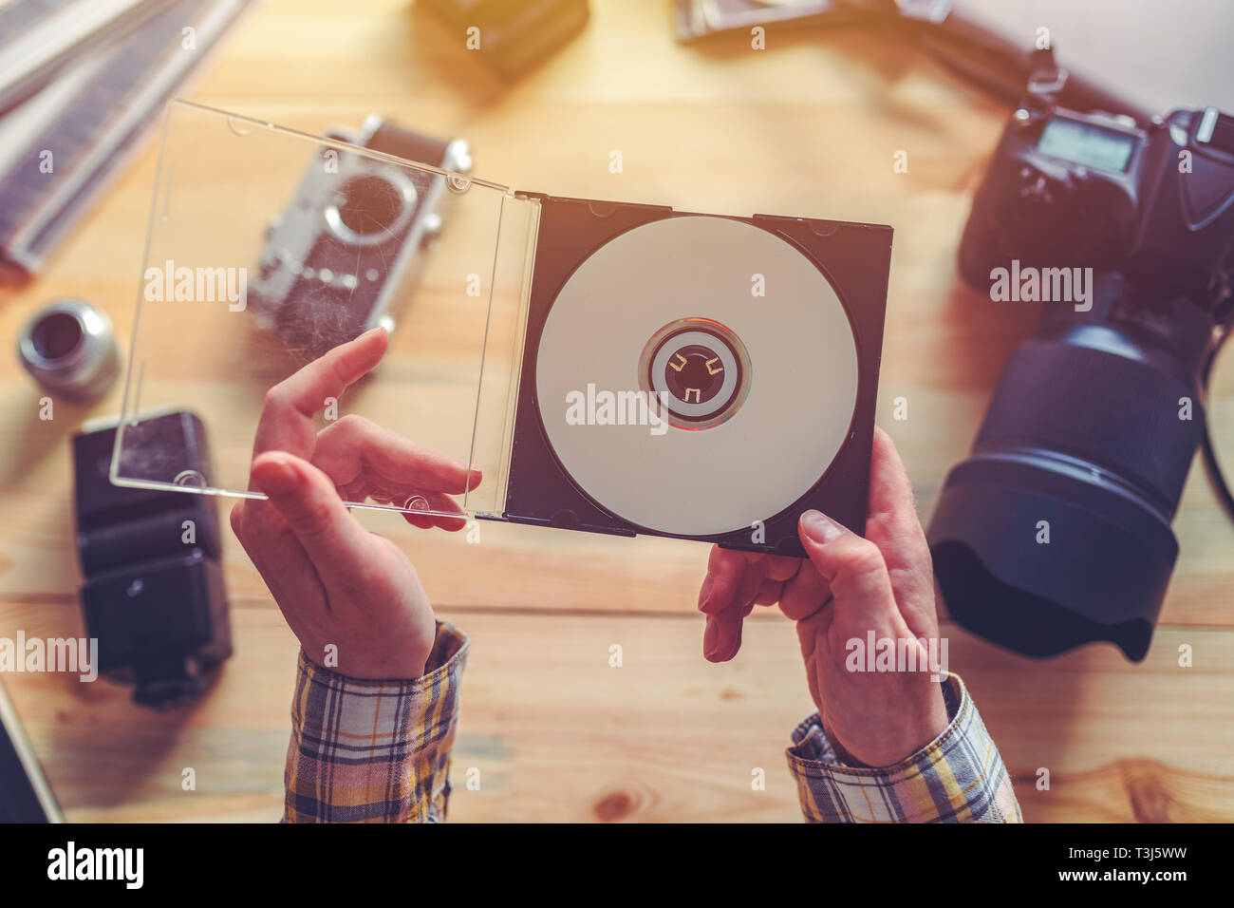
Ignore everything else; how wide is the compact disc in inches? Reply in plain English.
Looks like 4.5 inches.
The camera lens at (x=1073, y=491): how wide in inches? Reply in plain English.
About 3.4 inches.
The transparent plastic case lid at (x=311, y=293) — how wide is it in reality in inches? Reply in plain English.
Close to 6.1 inches.
